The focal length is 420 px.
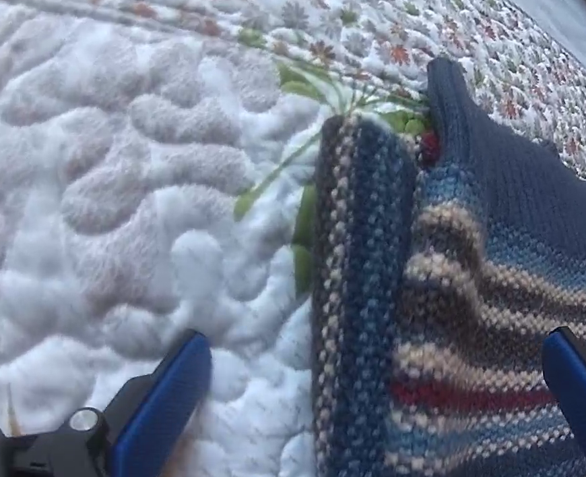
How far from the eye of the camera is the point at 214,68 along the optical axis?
5.45 inches

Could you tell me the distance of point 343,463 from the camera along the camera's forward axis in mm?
110

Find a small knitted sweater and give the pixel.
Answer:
(484,293)

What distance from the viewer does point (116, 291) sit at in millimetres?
108

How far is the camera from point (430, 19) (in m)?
0.221

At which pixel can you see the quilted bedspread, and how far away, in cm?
(40, 172), 10.1 cm

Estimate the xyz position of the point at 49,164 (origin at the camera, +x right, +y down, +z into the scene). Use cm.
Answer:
(-7.1, -1.9, 10.3)

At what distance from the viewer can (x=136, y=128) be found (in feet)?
0.394

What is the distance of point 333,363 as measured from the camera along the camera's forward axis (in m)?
0.119

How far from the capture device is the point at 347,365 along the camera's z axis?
11.7 centimetres

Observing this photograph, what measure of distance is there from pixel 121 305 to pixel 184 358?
2.3 cm

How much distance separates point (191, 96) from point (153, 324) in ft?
0.243

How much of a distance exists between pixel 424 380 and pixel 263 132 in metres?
0.098

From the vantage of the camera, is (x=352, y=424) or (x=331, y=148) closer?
(x=352, y=424)

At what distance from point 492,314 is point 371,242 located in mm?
66

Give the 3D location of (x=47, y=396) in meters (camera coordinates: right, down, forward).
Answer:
(-0.067, 0.042, 0.090)

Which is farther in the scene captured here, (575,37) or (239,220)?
(575,37)

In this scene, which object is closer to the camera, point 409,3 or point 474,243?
point 474,243

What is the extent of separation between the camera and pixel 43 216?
0.328 feet
